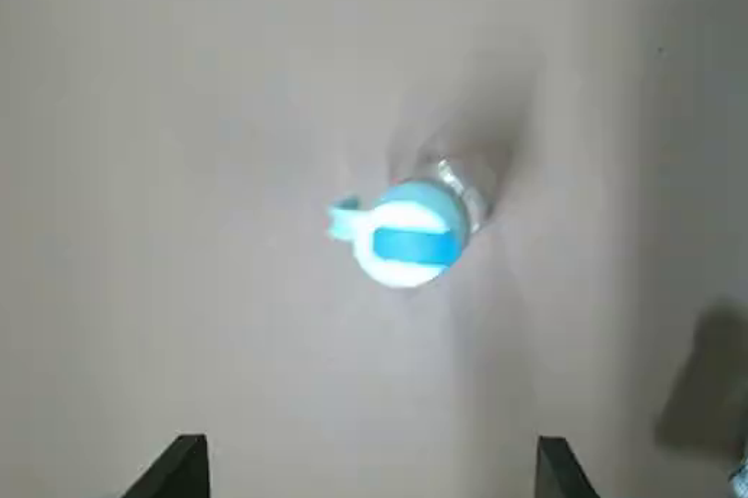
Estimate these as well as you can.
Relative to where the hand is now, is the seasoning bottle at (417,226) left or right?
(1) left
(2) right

2

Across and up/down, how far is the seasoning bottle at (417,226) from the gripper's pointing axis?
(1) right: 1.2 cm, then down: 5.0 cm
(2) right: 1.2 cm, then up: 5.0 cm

2

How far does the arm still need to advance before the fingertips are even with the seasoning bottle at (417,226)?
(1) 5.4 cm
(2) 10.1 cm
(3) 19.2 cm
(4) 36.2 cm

3

